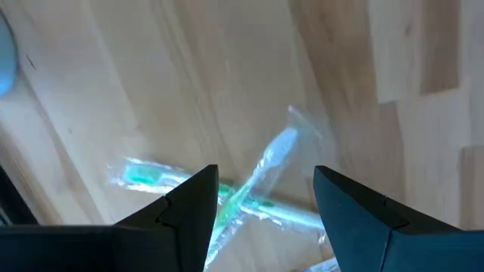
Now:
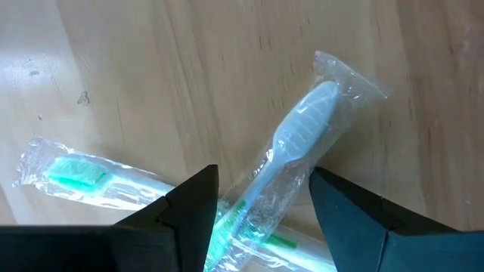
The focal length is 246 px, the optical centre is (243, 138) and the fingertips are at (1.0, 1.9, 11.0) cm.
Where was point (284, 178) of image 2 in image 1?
[270, 173]
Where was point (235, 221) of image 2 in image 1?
[242, 196]
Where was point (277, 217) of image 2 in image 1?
[267, 192]
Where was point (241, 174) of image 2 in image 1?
[244, 172]
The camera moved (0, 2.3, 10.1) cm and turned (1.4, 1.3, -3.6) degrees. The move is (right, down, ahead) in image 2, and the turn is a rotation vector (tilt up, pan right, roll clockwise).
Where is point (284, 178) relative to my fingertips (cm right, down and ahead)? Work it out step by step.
Match in image 1: (270, 173)
Lens distortion: small, but the shift is too small to rely on once the turn is undone
Depth by eye ≈ 8.8 cm
Right of the camera = (x - centre x) · depth / focal length = (284 - 243) · 8.8 / 246 = 1.5 cm
Down from the camera = (y - centre y) · depth / focal length = (178 - 138) · 8.8 / 246 = 1.4 cm
Offset = (right, down, depth) - fingertips = (1.5, 1.4, 8.8) - (1.0, 1.9, 11.0) = (0.5, -0.5, -2.2) cm
Between the fingers? maybe
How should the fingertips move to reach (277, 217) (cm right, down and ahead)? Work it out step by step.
Match in image 1: (267, 192)
Lens distortion: small, but the shift is too small to rely on once the turn is undone
Depth by eye ≈ 9.2 cm
Right of the camera = (x - centre x) · depth / focal length = (277 - 243) · 9.2 / 246 = 1.3 cm
Down from the camera = (y - centre y) · depth / focal length = (217 - 138) · 9.2 / 246 = 3.0 cm
Offset = (right, down, depth) - fingertips = (1.3, 3.0, 9.2) - (1.0, 1.9, 11.0) = (0.3, 1.1, -1.8) cm
Between the fingers? yes
